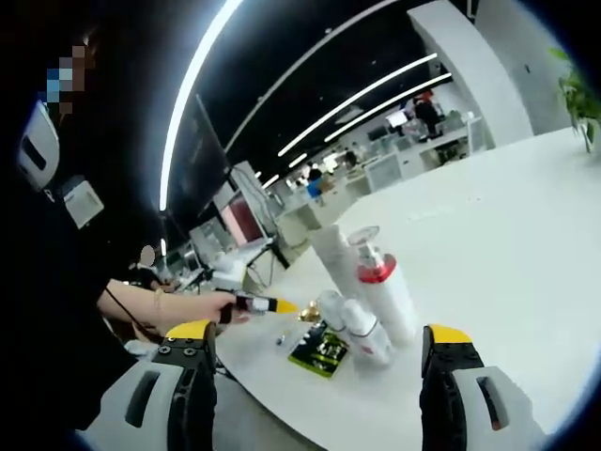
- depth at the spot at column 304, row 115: 4.12 metres
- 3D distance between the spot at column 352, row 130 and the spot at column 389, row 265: 5.54 metres
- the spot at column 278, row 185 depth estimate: 5.28 metres
